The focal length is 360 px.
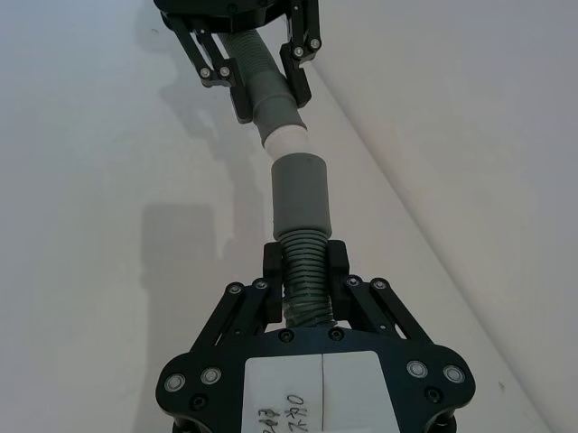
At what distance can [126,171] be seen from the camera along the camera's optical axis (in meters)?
0.278

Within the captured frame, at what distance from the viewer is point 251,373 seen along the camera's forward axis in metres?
0.104

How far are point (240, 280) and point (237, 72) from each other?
0.517 feet

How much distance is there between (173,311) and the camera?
0.249 metres

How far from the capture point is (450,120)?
416mm

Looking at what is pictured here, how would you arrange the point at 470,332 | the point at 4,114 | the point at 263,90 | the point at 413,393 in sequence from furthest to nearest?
the point at 470,332
the point at 4,114
the point at 263,90
the point at 413,393

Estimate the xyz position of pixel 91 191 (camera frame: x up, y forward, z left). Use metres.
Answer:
(0.018, 0.260, 0.147)

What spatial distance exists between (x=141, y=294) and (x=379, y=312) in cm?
17.4

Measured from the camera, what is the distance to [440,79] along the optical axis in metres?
0.413

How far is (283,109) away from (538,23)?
0.305m

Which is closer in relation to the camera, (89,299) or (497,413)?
(89,299)

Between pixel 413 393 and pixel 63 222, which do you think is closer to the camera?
pixel 413 393

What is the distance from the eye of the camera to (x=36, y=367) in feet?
0.663

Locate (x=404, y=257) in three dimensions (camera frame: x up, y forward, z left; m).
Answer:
(-0.044, 0.378, -0.121)

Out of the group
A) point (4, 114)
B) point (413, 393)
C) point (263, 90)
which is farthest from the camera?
point (4, 114)

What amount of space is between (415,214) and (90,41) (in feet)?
1.278

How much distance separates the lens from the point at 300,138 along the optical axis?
182mm

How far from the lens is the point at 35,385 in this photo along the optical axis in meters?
0.199

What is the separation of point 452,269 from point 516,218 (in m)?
0.098

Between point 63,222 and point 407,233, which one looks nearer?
point 63,222

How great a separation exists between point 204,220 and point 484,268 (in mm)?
344

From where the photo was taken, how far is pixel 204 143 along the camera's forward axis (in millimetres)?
324

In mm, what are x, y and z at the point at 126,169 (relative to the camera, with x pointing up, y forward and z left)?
(38, 280, 130)
